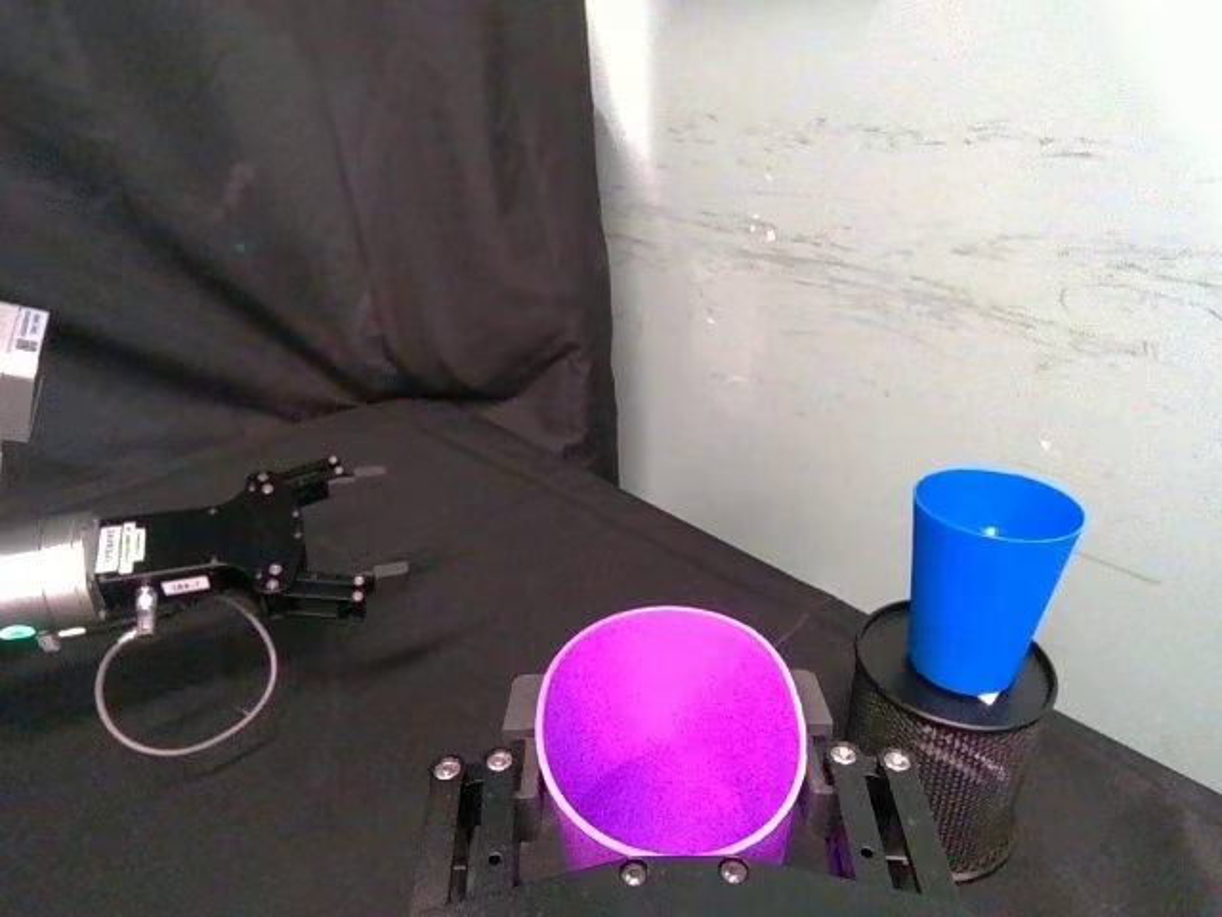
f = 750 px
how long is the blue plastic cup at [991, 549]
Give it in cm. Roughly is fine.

9 cm

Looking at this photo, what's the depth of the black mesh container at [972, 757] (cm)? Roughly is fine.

30 cm

